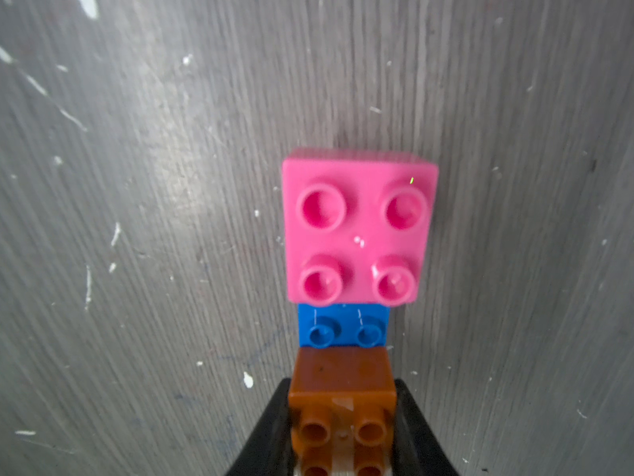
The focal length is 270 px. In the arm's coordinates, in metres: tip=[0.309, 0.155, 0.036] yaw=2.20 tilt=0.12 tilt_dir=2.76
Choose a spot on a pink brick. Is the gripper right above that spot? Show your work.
Pink brick: pixel (359, 199)
Going straight down, the gripper lands at: (354, 391)
Error right in the image ≈ -0.002 m
Error up in the image ≈ 0.069 m
Image right, in the arm's axes = (cos(yaw), sin(yaw)) = (cos(2.20), sin(2.20)) = (-0.589, 0.808)
Image up, in the arm's axes = (-sin(yaw), cos(yaw)) = (-0.808, -0.589)
Move = error right · image right + error up · image up = -0.002 · (-0.589, 0.808) + 0.069 · (-0.808, -0.589) = (-0.055, -0.042) m
Target = tip + move = (0.309, 0.155) + (-0.055, -0.042) = (0.254, 0.113) m
Length of the move = √((-0.055)² + (-0.042)²) = 0.069 m
Lined up (within 0.02 m)? 0.069 ≥ 0.02, so no
